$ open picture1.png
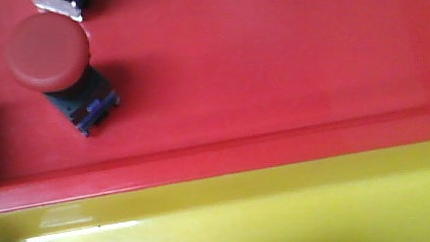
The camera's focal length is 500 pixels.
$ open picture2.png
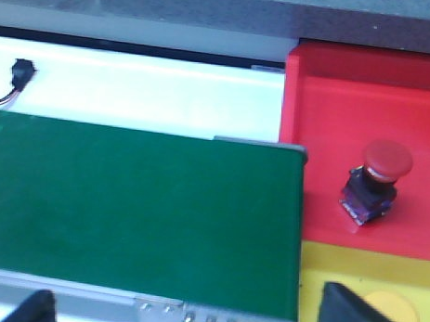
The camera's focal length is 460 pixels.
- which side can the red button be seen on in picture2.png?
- Right
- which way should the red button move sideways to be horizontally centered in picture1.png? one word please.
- Right
